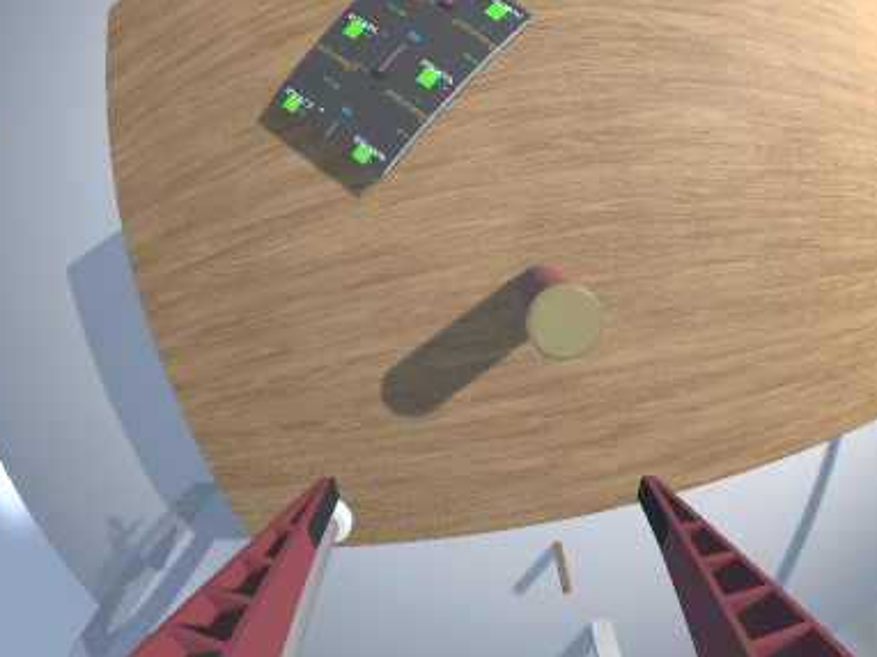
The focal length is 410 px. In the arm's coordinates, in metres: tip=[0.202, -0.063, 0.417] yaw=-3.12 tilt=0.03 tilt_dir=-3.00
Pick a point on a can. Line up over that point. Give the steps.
Can: pixel (559, 313)
Going straight down, the gripper lands at: (479, 292)
Offset right in the picture ~ 0.062 m
Offset up in the picture ~ 0.008 m (measured in the arm's xy plane; from this camera angle, the point appears below the landing spot)
Picture right, in the arm's axes = (cos(yaw), sin(yaw)) = (cos(-3.12), sin(-3.12)) = (-1.000, -0.022)
Picture up, in the arm's axes = (-sin(yaw), cos(yaw)) = (0.022, -1.000)
Move = offset right * picture right + offset up * picture up = 0.062 * (-1.000, -0.022) + 0.008 * (0.022, -1.000) = (-0.062, -0.009) m
Goal = tip + move = (0.202, -0.063) + (-0.062, -0.009) = (0.140, -0.072) m
Length of the move = sqrt((-0.062)**2 + (-0.009)**2) = 0.063 m
Already lined up (within 0.02 m)? 0.063 >= 0.02, so no
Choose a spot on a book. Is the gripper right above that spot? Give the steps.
Book: pixel (400, 56)
Going straight down, the gripper lands at: (479, 292)
Offset right in the picture ~ -0.078 m
Offset up in the picture ~ 0.257 m
Picture right, in the arm's axes = (cos(yaw), sin(yaw)) = (cos(-3.12), sin(-3.12)) = (-1.000, -0.022)
Picture up, in the arm's axes = (-sin(yaw), cos(yaw)) = (0.022, -1.000)
Move = offset right * picture right + offset up * picture up = -0.078 * (-1.000, -0.022) + 0.257 * (0.022, -1.000) = (0.084, -0.255) m
Goal = tip + move = (0.202, -0.063) + (0.084, -0.255) = (0.286, -0.318) m
Length of the move = sqrt(0.084**2 + (-0.255)**2) = 0.268 m
Lined up (within 0.02 m)? 0.268 >= 0.02, so no
